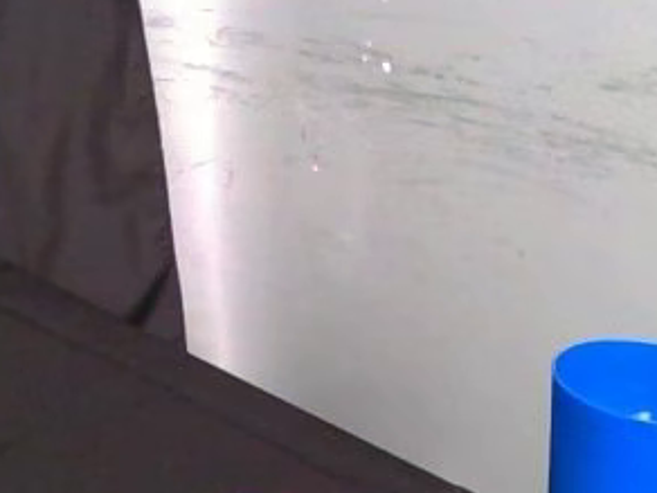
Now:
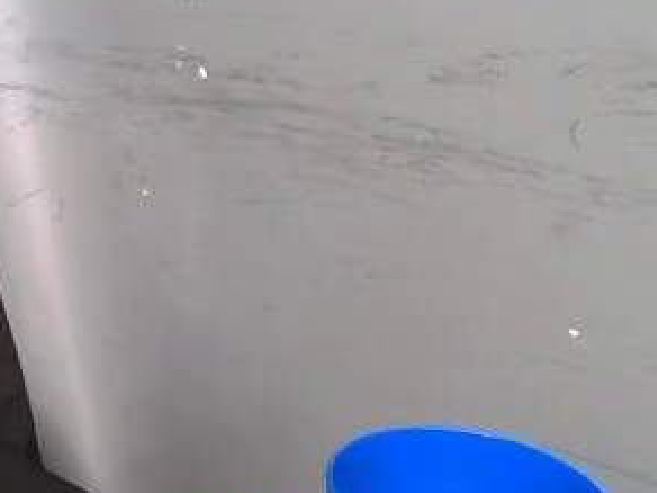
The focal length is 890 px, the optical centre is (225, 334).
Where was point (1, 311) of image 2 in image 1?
[173, 259]
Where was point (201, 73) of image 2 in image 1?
[384, 67]
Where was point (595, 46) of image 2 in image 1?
out of view
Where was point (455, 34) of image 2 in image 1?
[628, 50]
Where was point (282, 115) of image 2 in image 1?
[457, 109]
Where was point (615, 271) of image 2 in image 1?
out of view
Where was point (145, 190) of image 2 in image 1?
[315, 166]
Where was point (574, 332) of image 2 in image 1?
out of view
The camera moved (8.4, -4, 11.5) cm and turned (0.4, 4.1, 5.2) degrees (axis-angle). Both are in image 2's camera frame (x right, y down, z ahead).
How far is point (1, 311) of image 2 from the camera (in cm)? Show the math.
Same point in image 1: (173, 259)
Lens distortion: small
Corrected for the turn = (173, 259) rotated by (-0.4, -4.1, -5.2) degrees = (102, 273)
Shift in x = 102 - 1 = 101 px
Pixels from centre = 102 - 225 = -123 px
Depth = (focal length · move right - pixels from centre · move ahead) / shift = (890 · 8.4 - (-123) · 11.5) / 101 = (7476 - (-1414.5)) / 101 = 8890.5 / 101 = 88.0 cm
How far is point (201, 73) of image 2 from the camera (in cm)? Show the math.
Same point in image 1: (384, 67)
Lens distortion: small
Corrected for the turn = (384, 67) rotated by (-0.4, -4.1, -5.2) degrees = (295, 66)
Shift in x = 295 - 201 = 94 px
Pixels from centre = 295 - 225 = 70 px
Depth = (focal length · move right - pixels from centre · move ahead) / shift = (890 · 8.4 - 70 · 11.5) / 94 = (7476 - 805) / 94 = 6671 / 94 = 71.0 cm
